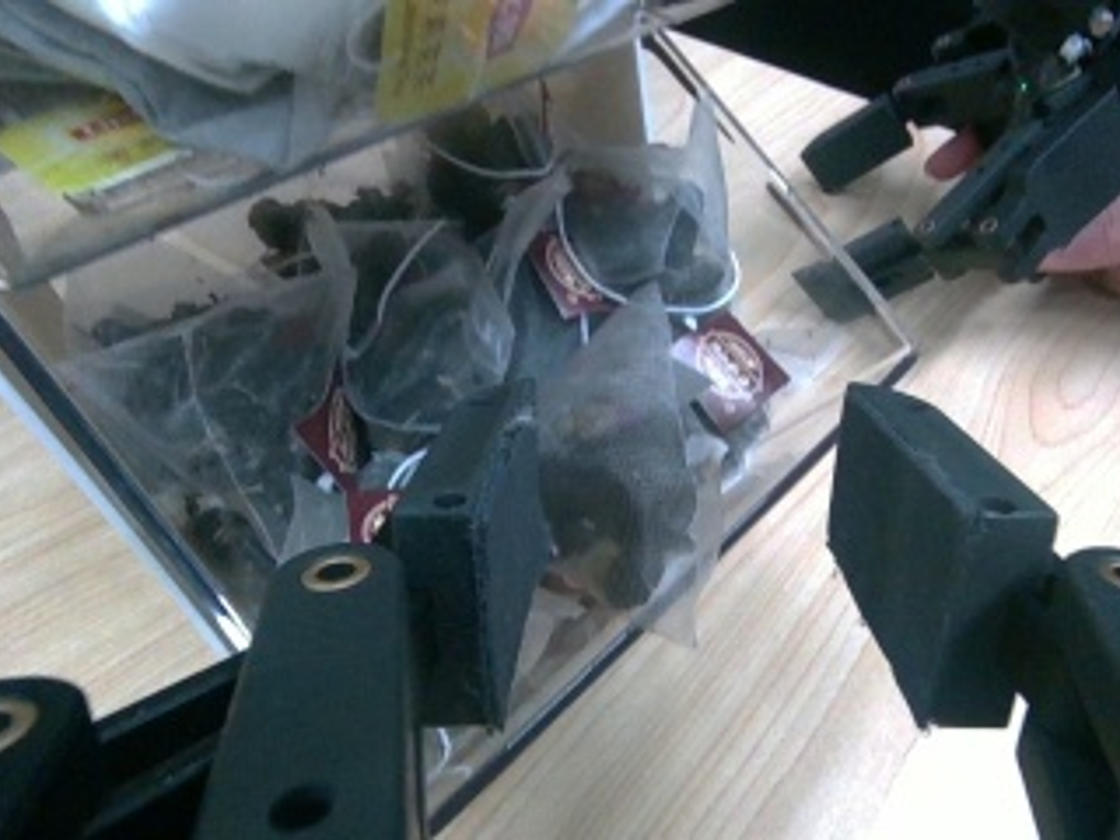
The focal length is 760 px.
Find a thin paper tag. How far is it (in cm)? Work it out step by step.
Location: (719, 348)
Edge pixels: (691, 333), (758, 408)
Size in pixels = sqrt((758 - 691)^2 + (408 - 333)^2) = 101 px
Actual size: about 2.1 cm
Depth = focal length * actual size / size in pixels = 760 * 2.1 / 101 = 15.8 cm
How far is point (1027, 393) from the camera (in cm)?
24.9
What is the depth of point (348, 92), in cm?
8.9
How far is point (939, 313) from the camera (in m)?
0.273
